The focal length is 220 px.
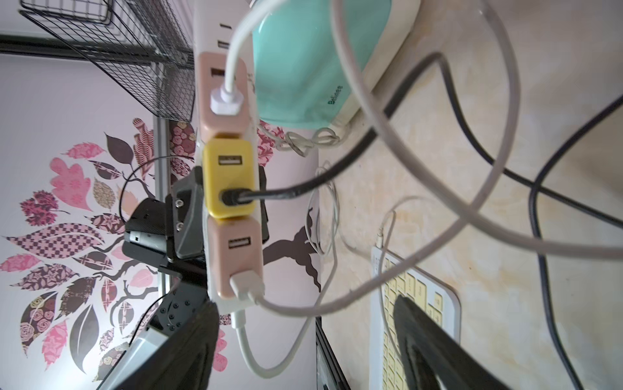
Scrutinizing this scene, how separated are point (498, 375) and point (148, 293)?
2.439ft

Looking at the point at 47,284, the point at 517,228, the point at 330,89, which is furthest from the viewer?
the point at 47,284

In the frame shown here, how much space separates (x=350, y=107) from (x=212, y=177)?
11.83 inches

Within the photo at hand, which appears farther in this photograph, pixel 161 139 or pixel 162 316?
pixel 161 139

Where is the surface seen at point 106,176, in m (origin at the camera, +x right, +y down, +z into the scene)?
(-0.529, -0.028, 0.585)

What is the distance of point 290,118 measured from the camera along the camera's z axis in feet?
1.30

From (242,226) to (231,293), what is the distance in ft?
0.12

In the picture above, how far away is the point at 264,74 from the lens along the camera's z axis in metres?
0.30

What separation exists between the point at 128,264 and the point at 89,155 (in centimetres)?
28.9

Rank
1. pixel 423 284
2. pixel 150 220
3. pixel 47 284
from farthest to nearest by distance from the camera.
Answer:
1. pixel 47 284
2. pixel 150 220
3. pixel 423 284

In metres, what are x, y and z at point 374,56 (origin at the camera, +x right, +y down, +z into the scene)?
(0.089, -0.153, 0.274)

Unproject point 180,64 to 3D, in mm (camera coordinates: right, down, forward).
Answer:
(-338, -315, 598)

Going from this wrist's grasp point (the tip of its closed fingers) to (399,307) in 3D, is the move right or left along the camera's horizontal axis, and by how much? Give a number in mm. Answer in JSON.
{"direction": "right", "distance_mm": 40}

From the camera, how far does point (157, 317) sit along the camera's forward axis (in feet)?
0.89

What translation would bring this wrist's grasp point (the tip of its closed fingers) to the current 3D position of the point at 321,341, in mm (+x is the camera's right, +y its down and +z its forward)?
(51, 375, 551)

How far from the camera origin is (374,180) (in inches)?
13.39

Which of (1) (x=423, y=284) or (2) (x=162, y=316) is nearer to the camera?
(1) (x=423, y=284)

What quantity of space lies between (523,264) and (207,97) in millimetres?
228

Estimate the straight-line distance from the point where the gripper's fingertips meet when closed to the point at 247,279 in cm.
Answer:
4.3

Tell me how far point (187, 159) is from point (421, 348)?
680 millimetres

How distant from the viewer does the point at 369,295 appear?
14.09 inches

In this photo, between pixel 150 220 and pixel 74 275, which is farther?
pixel 74 275

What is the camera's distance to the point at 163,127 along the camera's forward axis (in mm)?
593

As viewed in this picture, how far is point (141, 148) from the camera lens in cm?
60.3

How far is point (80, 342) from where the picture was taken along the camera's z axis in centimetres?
57.3

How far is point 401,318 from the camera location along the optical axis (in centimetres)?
9.0

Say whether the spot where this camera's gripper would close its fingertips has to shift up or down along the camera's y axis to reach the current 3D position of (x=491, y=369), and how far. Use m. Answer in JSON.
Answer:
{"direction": "down", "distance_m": 0.083}
